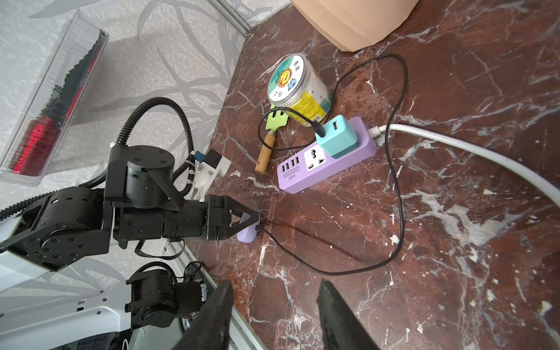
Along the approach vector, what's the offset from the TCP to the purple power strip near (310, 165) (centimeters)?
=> ~22.6 cm
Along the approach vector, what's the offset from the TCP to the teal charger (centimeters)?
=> ~17.9 cm
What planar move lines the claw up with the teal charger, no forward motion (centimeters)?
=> 8.2 cm right, 1.2 cm up
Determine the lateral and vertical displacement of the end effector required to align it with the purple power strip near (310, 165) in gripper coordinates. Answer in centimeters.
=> 5.6 cm right, 3.8 cm down
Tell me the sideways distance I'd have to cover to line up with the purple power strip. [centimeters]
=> 5.6 cm right
